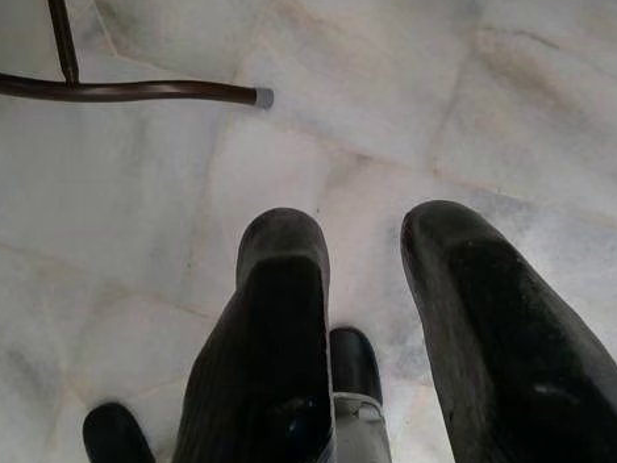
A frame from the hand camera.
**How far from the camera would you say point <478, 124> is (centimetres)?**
About 66.6 cm.

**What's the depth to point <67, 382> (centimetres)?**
About 68.6 cm.

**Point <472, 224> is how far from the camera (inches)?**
About 3.5 in.

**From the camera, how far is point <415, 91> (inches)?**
About 26.6 in.

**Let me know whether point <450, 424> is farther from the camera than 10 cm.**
No.

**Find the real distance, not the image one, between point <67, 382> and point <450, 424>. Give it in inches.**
About 28.1 in.

